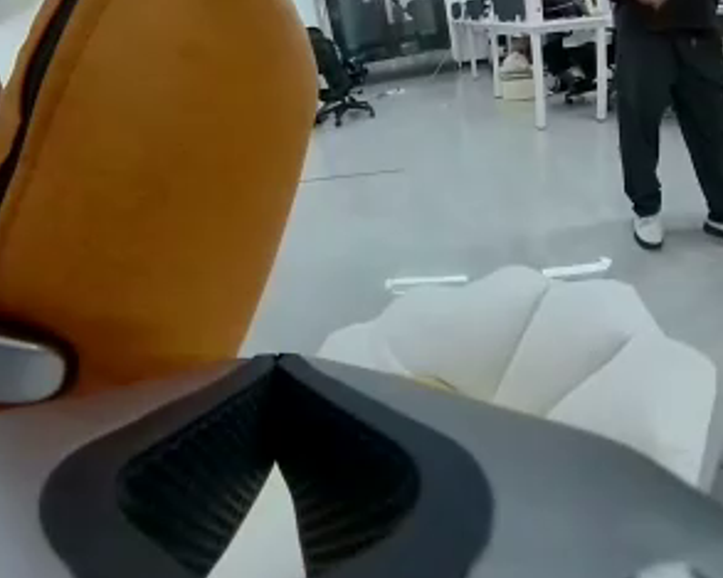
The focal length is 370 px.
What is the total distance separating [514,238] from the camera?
5.039ft

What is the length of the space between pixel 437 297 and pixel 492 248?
2.471 ft

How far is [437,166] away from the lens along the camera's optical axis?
2.227 metres

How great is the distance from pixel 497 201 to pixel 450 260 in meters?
0.527

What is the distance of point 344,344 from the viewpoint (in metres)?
0.939

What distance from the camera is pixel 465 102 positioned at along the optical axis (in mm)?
3360

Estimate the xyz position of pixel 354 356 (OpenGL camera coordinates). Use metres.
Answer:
(-0.016, -0.159, -0.905)

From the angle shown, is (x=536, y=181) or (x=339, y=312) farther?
(x=536, y=181)

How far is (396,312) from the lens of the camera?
0.925 m

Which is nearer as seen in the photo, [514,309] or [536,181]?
[514,309]

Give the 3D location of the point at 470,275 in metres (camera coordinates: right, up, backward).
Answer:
(0.401, 0.041, -1.411)

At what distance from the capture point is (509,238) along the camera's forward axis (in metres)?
1.541

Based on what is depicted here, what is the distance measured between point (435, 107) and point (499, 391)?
3.335 m

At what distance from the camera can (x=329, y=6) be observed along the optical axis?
13.851 feet

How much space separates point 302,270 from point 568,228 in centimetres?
113.8

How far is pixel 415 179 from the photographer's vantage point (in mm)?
2138

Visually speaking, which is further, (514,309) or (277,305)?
(277,305)
